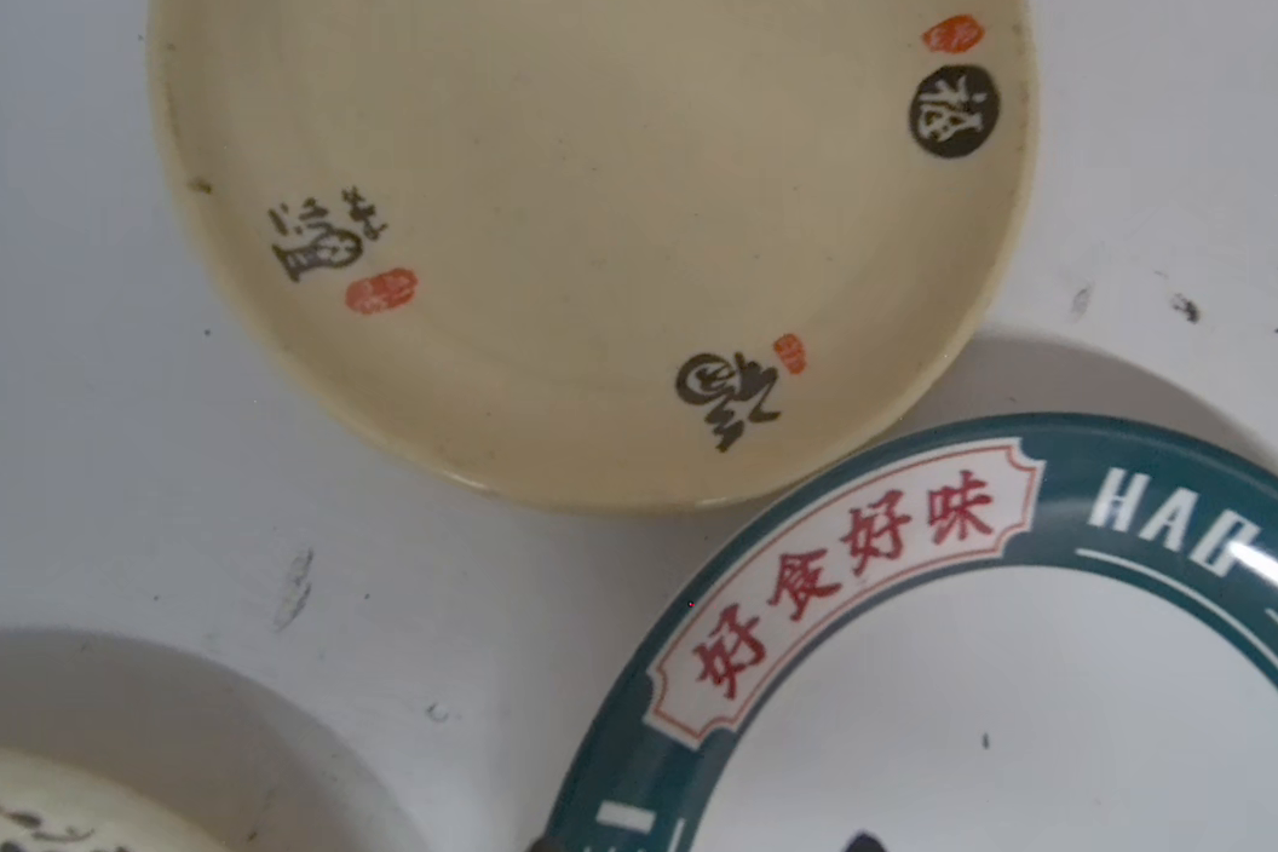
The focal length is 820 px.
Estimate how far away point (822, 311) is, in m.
0.152
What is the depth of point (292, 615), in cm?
13.6
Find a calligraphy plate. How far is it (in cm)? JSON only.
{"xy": [596, 58], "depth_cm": 15.4}
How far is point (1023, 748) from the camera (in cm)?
15.0
